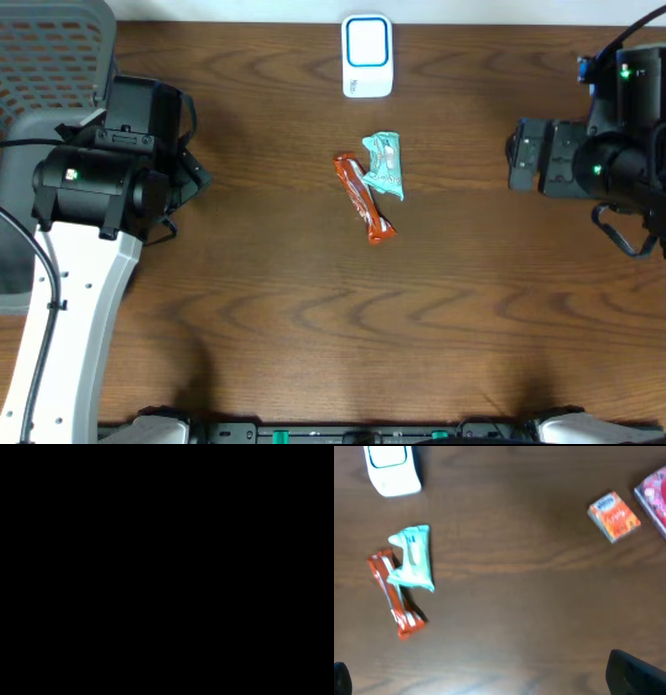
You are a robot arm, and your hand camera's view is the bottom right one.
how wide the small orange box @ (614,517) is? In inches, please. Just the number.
3.1
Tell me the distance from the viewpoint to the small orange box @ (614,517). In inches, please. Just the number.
17.1
